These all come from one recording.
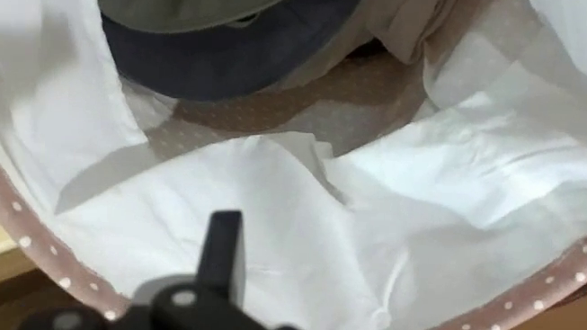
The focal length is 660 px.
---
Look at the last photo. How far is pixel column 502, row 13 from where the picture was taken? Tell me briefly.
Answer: Around 471 millimetres.
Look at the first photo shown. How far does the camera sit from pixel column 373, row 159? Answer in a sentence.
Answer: It's 371 millimetres away.
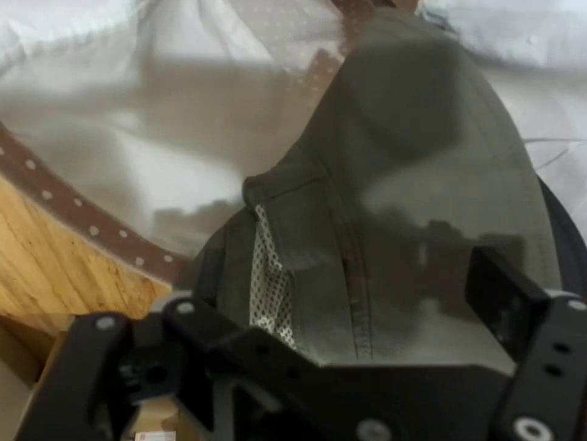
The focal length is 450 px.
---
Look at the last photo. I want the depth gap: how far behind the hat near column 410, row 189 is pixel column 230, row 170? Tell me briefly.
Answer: Around 48 millimetres, I think.
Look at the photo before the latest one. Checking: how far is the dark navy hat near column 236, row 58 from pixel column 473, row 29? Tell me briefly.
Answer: Straight line: 177 millimetres.
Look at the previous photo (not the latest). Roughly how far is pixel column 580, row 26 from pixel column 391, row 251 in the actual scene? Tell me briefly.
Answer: Just about 182 millimetres.
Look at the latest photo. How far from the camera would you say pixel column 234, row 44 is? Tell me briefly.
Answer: Depth: 301 millimetres.
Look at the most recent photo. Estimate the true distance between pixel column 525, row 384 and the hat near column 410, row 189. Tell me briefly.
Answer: Approximately 128 millimetres.
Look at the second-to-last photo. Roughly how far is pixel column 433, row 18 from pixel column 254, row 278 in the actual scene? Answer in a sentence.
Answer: The distance is about 351 millimetres.
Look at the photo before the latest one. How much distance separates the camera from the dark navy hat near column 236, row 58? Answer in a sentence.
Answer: I'd say 476 millimetres.
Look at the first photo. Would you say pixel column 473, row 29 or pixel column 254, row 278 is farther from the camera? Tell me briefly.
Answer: Pixel column 473, row 29.
